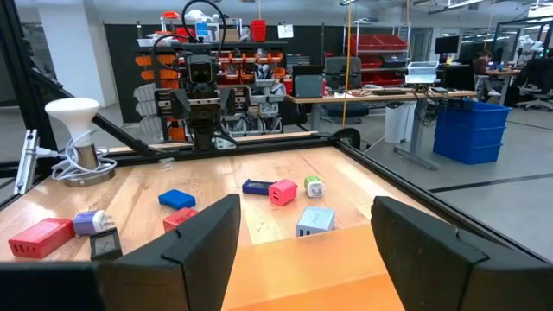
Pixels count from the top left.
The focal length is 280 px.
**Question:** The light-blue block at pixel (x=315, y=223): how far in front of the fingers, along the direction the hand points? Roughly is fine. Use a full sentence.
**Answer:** Counting only the direction the gripper points, the light-blue block at pixel (x=315, y=223) is ahead of the jaw tips by 23 cm.

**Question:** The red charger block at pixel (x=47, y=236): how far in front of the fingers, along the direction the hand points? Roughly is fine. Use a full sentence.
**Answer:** Counting only the direction the gripper points, the red charger block at pixel (x=47, y=236) is ahead of the jaw tips by 21 cm.

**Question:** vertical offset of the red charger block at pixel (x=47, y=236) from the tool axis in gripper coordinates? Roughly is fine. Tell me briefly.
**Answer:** The gripper should go 17 cm down.

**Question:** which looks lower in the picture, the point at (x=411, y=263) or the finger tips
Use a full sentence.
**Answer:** The point at (x=411, y=263) is lower in the picture.

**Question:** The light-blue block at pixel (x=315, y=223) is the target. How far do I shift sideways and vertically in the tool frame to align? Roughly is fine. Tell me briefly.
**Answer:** Shift 4 cm right and 16 cm down.

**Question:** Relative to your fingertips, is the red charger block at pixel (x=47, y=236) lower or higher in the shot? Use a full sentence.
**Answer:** The red charger block at pixel (x=47, y=236) is lower in the shot.

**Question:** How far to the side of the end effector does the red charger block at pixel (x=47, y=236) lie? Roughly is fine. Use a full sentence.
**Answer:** The left/right gap between the gripper fingers and the red charger block at pixel (x=47, y=236) measures 32 cm left.

